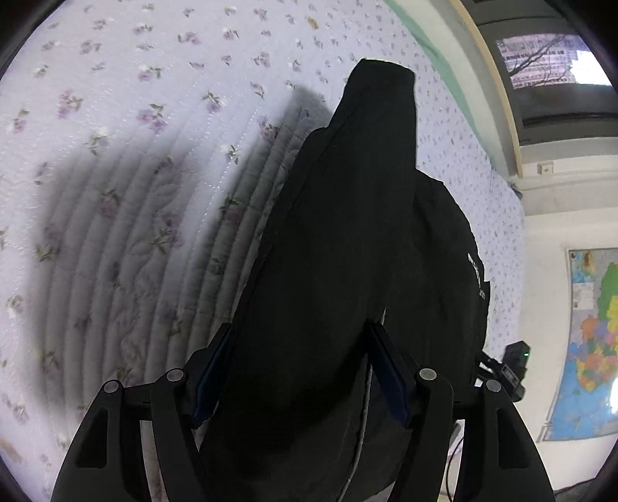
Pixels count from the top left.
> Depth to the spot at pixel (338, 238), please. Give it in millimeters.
~111 mm
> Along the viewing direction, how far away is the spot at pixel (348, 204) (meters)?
~0.114 m
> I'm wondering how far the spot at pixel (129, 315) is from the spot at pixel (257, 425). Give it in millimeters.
~82 mm
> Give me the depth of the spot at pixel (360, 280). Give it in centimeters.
~11.6 cm
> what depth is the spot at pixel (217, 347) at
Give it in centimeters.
~8.9 cm
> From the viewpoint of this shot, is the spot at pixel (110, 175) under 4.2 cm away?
No
